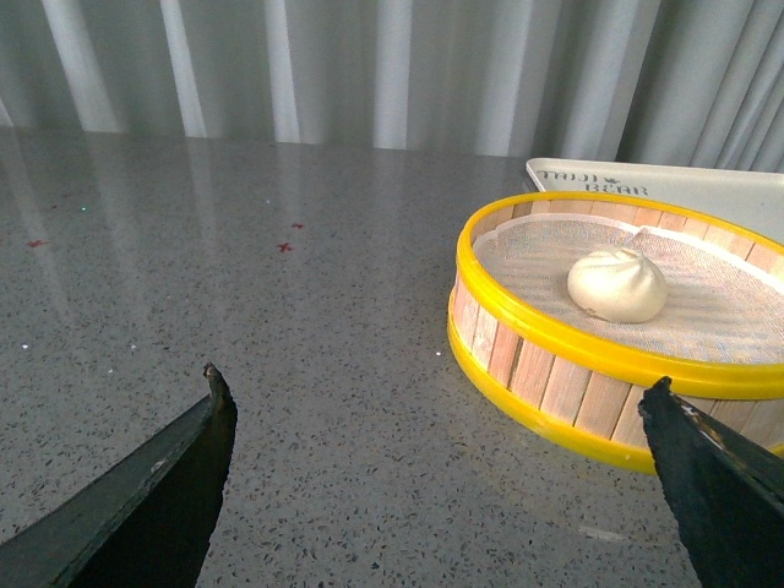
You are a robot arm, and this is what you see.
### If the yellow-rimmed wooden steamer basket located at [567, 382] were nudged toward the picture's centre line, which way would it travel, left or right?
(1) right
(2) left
(2) left

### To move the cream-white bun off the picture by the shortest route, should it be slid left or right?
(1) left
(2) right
(2) right

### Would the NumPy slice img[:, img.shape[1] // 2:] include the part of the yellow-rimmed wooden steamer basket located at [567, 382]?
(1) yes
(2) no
(1) yes

